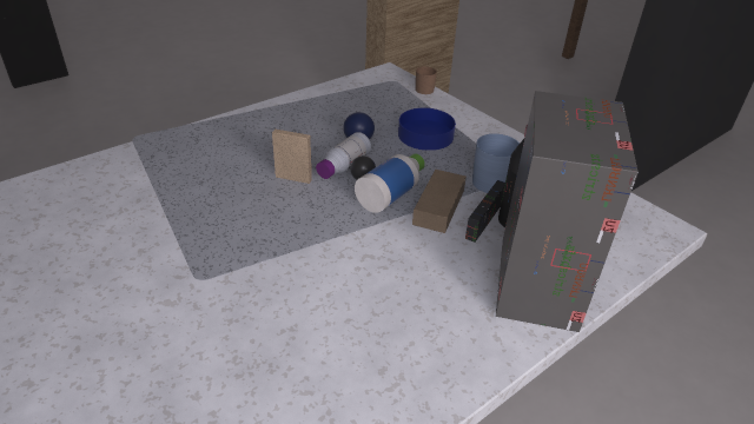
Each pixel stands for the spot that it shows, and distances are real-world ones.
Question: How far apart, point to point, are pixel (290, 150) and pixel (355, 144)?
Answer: 5 inches

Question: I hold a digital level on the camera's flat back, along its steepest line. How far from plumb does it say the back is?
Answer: 38 deg

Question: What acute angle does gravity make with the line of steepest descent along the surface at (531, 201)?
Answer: 0 deg

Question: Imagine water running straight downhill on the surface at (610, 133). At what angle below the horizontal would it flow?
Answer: 0 deg

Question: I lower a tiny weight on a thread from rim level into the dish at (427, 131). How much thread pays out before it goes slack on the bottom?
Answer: 1 inch

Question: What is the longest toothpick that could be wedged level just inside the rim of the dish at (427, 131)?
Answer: 4 inches

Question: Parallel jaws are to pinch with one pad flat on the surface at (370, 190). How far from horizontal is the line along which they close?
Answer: 0 deg

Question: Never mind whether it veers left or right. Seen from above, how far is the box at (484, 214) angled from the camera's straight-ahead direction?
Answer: 29 deg

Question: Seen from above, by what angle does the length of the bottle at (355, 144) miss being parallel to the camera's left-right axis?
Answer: 56 deg

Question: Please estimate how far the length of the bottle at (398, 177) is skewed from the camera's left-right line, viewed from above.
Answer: 51 deg

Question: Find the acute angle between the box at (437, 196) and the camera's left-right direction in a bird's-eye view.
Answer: 70 deg

